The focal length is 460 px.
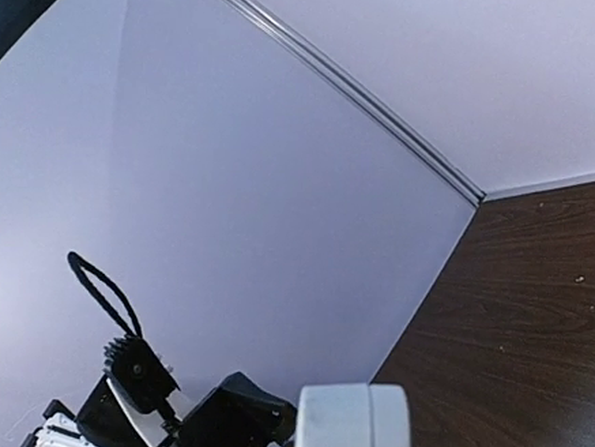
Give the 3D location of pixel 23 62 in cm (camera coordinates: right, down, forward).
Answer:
(-53.7, -30.5, 75.4)

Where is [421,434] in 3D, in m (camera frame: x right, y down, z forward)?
(0.169, 0.296, 0.587)

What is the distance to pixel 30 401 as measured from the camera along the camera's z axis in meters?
0.72

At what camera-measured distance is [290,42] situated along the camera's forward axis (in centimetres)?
88.1

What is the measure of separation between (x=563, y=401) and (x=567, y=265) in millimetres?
207

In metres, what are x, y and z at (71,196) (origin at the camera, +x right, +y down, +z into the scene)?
(-0.409, -0.045, 0.769)

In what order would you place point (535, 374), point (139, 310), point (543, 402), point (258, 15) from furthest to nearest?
point (258, 15)
point (139, 310)
point (535, 374)
point (543, 402)

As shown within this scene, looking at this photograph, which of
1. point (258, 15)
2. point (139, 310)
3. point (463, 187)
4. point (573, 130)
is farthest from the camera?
point (463, 187)

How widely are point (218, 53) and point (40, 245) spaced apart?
19.42 inches

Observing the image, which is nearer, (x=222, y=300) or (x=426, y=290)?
(x=222, y=300)

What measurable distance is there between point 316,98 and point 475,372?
23.23 inches

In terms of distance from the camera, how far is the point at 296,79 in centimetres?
88.8

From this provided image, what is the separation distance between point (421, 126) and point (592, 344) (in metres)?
0.56

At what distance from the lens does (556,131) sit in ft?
2.02

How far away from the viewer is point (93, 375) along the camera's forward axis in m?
0.75

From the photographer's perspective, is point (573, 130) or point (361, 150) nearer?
point (573, 130)

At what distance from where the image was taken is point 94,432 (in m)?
0.34

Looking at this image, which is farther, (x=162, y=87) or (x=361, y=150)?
(x=361, y=150)

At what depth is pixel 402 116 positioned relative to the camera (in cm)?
89.7

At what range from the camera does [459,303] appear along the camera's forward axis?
730 millimetres

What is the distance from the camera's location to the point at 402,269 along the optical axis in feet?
2.98

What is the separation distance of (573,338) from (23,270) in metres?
0.86

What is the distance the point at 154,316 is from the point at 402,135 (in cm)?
59.7
